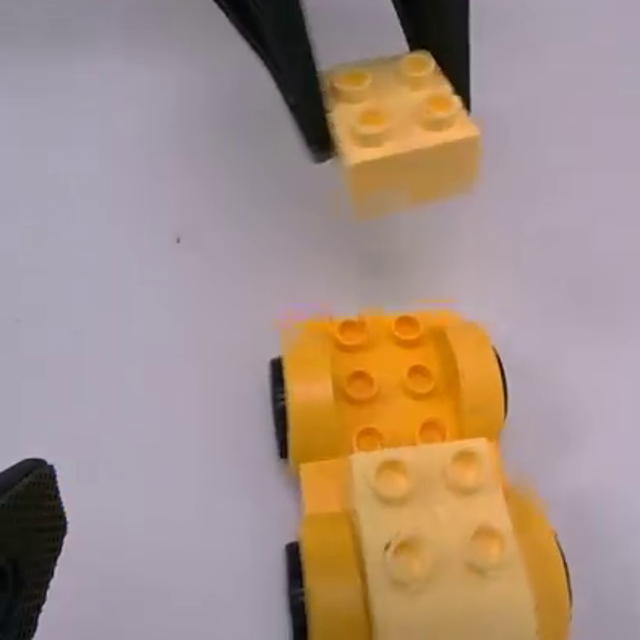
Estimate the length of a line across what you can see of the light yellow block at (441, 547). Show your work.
Actual span ≈ 3.1 cm
Edges: (363, 561), (513, 535)
Span in the image = √((513 - 363)² + (561 - 535)²) = 152 px
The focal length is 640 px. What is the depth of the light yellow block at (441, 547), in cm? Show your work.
Depth = focal length · actual span / span in the image = 640 · 3.1 / 152 = 13.1 cm
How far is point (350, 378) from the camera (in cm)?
16.7
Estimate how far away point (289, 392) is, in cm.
15.5
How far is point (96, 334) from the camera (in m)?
0.194
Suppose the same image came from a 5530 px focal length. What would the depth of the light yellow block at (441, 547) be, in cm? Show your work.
Depth = focal length · actual span / span in the image = 5530 · 3.1 / 152 = 112.8 cm
